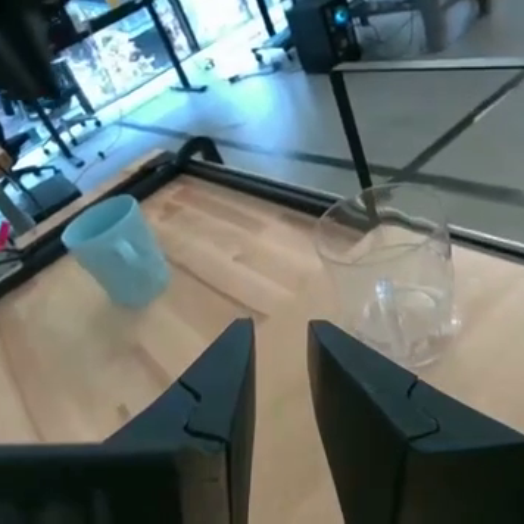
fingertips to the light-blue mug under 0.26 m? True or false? False
